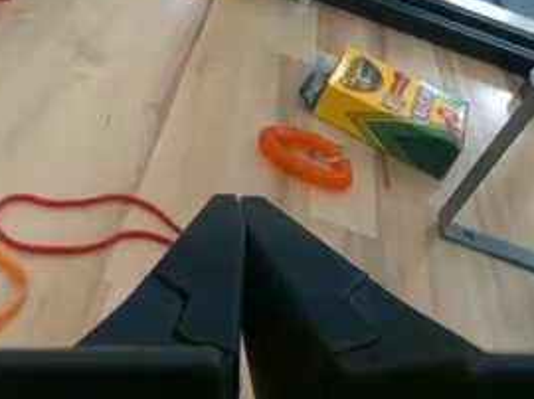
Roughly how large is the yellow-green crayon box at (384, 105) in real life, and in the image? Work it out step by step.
Actual size ≈ 11.3 cm
Edge pixels: (310, 69), (461, 144)
Size in pixels = √((461 - 310)² + (144 - 69)²) = 169 px
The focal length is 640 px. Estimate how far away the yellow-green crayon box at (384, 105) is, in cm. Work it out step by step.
Depth = focal length × actual size / size in pixels = 640 × 11.3 / 169 = 42.8 cm
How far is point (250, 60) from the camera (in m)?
0.48
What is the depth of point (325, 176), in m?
0.38
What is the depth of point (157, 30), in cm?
47.6
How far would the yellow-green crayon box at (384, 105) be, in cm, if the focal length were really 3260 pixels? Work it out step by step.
Depth = focal length × actual size / size in pixels = 3260 × 11.3 / 169 = 218.0 cm
